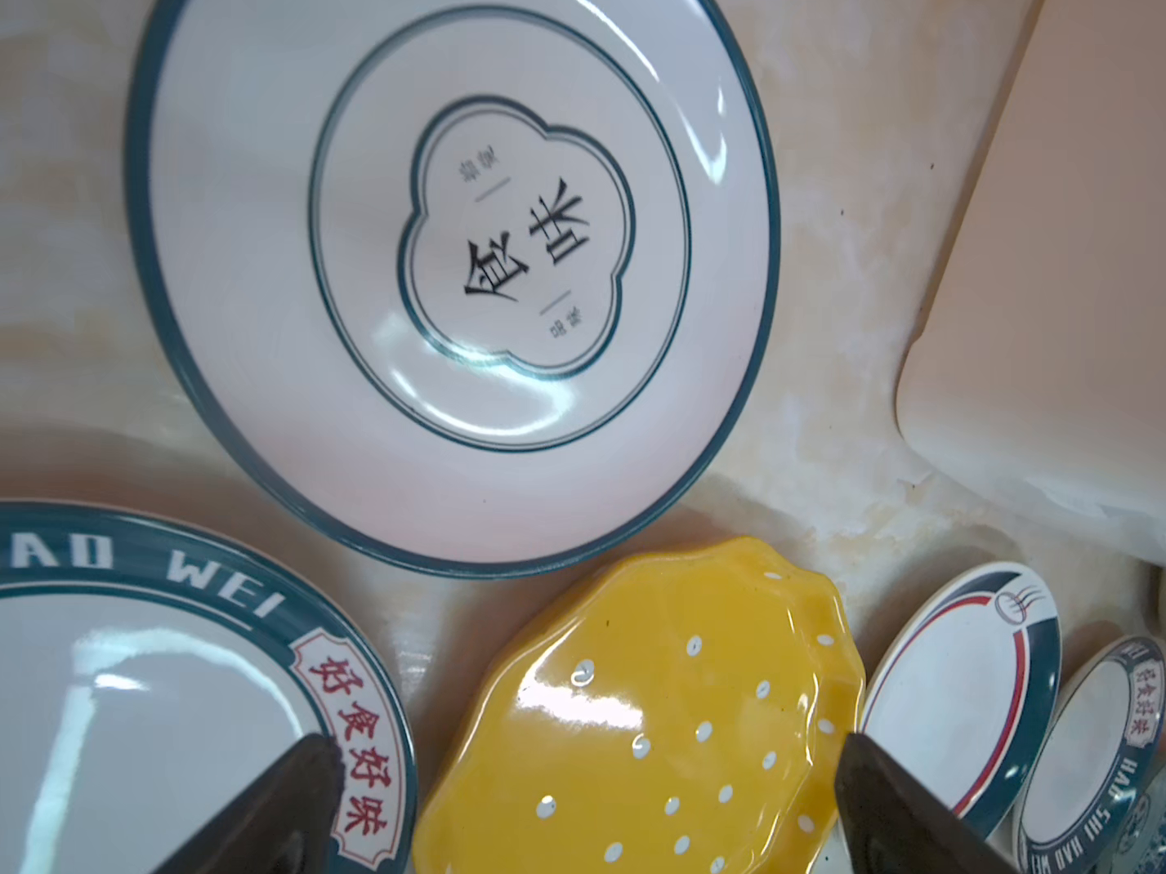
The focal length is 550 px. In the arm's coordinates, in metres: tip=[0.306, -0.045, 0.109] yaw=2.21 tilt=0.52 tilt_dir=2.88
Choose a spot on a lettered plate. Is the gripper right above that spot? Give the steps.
Lettered plate: pixel (959, 706)
Where the gripper would land: (470, 585)
Error right in the picture: about 0.296 m
Error up in the picture: about -0.129 m
Picture right, in the arm's axes = (cos(yaw), sin(yaw)) = (cos(2.21), sin(2.21)) = (-0.597, 0.803)
Picture up, in the arm's axes = (-sin(yaw), cos(yaw)) = (-0.803, -0.597)
Move = error right * picture right + error up * picture up = 0.296 * (-0.597, 0.803) + (-0.129) * (-0.803, -0.597) = (-0.073, 0.315) m
Target = tip + move = (0.306, -0.045) + (-0.073, 0.315) = (0.233, 0.270) m
Distance to move = sqrt((-0.073)^2 + 0.315^2) = 0.323 m
Lined up (within 0.02 m)? 0.323 >= 0.02, so no
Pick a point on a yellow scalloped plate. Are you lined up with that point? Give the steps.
Yellow scalloped plate: pixel (632, 812)
Where the gripper would land: (470, 585)
Error right in the picture: about 0.067 m
Error up in the picture: about -0.108 m
Picture right, in the arm's axes = (cos(yaw), sin(yaw)) = (cos(2.21), sin(2.21)) = (-0.597, 0.803)
Picture up, in the arm's axes = (-sin(yaw), cos(yaw)) = (-0.803, -0.597)
Move = error right * picture right + error up * picture up = 0.067 * (-0.597, 0.803) + (-0.108) * (-0.803, -0.597) = (0.047, 0.118) m
Target = tip + move = (0.306, -0.045) + (0.047, 0.118) = (0.353, 0.073) m
Distance to move = sqrt(0.047^2 + 0.118^2) = 0.127 m
Lined up (within 0.02 m)? 0.127 >= 0.02, so no
